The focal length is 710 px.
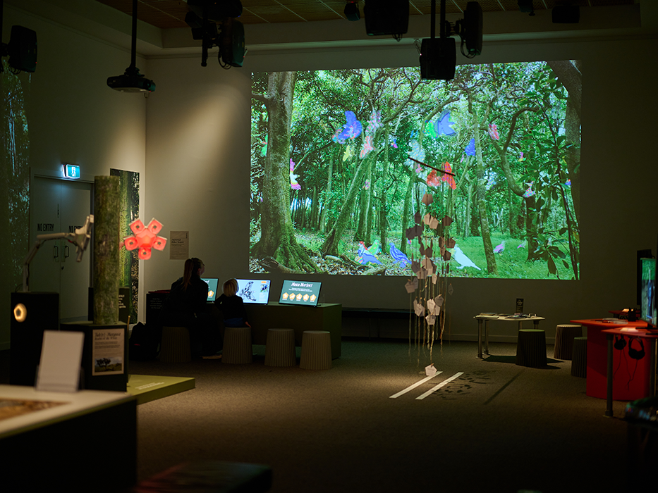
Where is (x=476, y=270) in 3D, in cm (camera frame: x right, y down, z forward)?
(224, 36, 1075)

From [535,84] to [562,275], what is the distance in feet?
9.48

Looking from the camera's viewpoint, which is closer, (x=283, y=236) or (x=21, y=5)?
(x=21, y=5)

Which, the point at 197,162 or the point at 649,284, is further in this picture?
the point at 197,162

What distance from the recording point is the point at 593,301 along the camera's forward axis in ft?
34.0

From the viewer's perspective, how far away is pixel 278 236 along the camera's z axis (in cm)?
1155

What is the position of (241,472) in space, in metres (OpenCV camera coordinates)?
(-0.34, 0.89, 2.78)

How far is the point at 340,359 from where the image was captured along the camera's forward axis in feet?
29.0

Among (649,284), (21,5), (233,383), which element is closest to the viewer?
(649,284)

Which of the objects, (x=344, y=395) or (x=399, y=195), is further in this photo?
(x=399, y=195)

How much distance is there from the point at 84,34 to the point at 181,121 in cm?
211

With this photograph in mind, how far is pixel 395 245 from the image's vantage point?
36.1ft

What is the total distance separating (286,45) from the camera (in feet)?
37.2

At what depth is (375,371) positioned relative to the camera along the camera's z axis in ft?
26.3

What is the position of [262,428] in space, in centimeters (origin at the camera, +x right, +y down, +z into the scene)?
(-50, 137, 530)

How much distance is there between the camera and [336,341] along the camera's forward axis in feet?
29.1

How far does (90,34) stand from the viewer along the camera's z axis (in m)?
10.7

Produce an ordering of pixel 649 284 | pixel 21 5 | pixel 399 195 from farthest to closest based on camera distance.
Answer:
pixel 399 195, pixel 21 5, pixel 649 284

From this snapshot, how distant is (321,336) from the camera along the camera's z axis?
8047 millimetres

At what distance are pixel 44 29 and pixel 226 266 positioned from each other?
4469 millimetres

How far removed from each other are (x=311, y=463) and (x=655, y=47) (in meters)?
8.54

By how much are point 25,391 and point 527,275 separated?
28.5ft

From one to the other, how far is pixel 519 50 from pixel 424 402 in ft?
21.3
